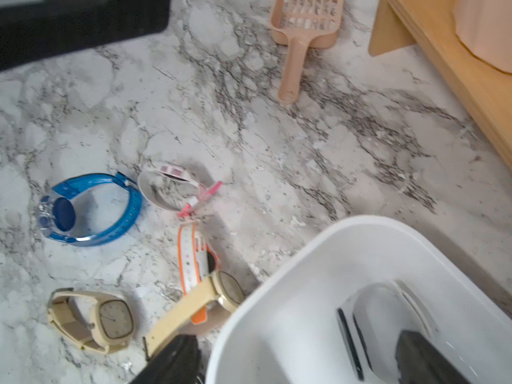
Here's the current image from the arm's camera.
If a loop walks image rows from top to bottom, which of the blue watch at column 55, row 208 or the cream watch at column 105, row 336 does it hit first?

the blue watch

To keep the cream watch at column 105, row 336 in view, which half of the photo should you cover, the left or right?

right

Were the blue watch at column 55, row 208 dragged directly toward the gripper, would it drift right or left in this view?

right

